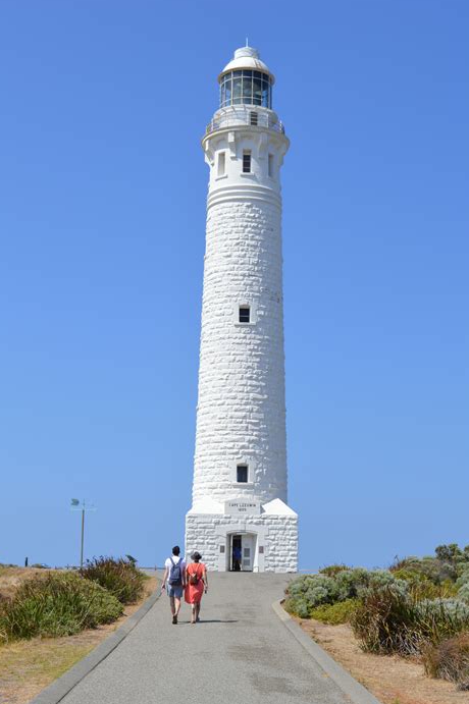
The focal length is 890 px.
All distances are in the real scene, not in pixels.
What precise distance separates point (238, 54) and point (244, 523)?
20.6m

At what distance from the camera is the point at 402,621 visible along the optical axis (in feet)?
50.3

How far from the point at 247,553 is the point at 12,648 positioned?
20.4m

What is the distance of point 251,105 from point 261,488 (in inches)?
644

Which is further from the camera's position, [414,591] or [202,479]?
[202,479]

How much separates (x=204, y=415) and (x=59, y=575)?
14.6m

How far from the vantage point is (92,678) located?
11980 millimetres

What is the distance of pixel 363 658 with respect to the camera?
48.0 feet

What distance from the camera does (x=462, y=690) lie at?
479 inches

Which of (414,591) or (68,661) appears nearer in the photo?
(68,661)

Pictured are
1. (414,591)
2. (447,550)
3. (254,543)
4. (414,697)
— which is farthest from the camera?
(254,543)

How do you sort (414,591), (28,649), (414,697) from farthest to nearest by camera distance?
(414,591)
(28,649)
(414,697)

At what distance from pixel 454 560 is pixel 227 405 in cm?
1172

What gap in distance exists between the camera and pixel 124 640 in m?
15.6

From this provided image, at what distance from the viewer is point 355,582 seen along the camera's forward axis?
844 inches

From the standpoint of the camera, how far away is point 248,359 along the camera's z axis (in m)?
35.2

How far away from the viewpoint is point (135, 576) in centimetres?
2528

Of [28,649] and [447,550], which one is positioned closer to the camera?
[28,649]

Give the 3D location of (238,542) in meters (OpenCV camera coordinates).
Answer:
(0.14, 7.43, 34.63)

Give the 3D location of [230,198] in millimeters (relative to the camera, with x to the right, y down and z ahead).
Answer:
(-148, -6394, 36963)

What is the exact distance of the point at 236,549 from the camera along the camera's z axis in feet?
114

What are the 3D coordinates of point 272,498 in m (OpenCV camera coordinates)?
(1.50, 5.76, 34.89)

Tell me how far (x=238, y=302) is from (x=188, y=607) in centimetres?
1607
